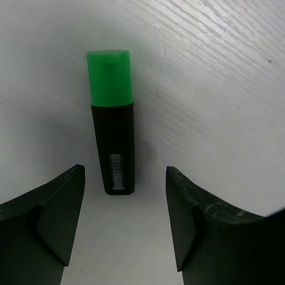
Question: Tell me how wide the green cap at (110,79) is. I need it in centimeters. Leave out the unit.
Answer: 2.6

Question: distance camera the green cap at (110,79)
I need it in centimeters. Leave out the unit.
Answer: 14.0

